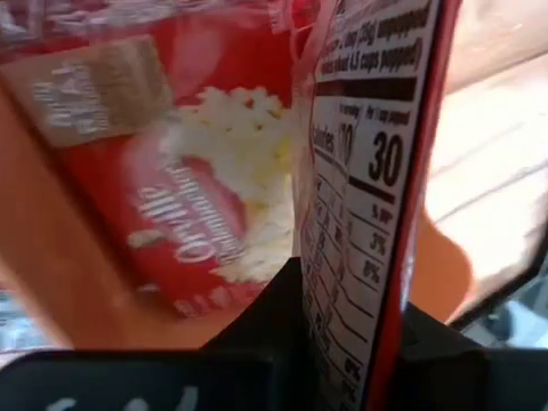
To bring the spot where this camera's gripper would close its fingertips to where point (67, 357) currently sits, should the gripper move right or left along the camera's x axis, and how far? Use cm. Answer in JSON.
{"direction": "left", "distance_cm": 3.4}

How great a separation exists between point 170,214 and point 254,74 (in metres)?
0.084

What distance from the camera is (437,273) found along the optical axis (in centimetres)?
21.8

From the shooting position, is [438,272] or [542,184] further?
[542,184]

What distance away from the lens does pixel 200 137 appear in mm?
187

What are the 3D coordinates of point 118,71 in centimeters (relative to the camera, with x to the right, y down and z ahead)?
(-7.2, -6.2, 17.3)

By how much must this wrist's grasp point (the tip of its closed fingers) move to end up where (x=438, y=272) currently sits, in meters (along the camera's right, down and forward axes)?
(0.085, 0.021, 0.110)

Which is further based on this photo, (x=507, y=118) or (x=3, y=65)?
(x=507, y=118)

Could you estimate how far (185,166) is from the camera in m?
0.191

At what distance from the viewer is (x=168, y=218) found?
0.200 metres

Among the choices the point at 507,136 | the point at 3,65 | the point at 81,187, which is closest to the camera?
the point at 3,65

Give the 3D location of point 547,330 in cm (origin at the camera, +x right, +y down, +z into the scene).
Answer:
(173.1, 79.1, 224.2)

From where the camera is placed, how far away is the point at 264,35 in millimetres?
180

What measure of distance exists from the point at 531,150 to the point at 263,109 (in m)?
0.374

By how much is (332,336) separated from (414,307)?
18 mm

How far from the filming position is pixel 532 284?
59.8 cm

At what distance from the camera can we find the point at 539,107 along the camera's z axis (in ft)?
1.228

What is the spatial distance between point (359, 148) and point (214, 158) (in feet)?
0.449

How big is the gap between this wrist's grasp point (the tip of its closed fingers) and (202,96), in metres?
0.115

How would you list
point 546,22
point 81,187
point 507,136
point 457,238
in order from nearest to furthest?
1. point 81,187
2. point 546,22
3. point 507,136
4. point 457,238

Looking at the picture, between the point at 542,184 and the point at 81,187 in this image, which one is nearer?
the point at 81,187

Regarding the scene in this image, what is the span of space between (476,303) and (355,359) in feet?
1.987

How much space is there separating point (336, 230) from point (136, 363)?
1.75 inches

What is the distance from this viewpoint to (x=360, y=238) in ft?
0.199

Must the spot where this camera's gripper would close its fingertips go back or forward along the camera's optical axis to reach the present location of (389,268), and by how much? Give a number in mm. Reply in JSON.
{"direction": "back", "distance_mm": 55}

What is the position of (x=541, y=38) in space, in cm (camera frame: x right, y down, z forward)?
(24.0, -15.0, 31.8)

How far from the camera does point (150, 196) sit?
0.195 meters
